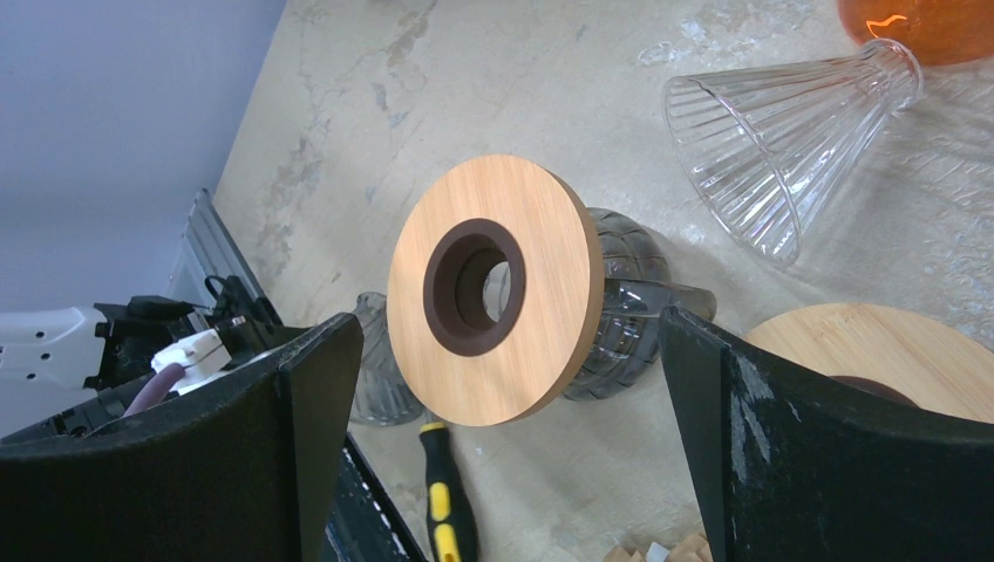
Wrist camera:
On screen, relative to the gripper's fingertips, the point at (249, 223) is higher.
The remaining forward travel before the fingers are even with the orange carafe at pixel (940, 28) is 12.0 cm.
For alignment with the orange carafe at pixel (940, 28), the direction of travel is right.
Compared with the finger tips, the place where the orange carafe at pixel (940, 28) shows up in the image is higher.
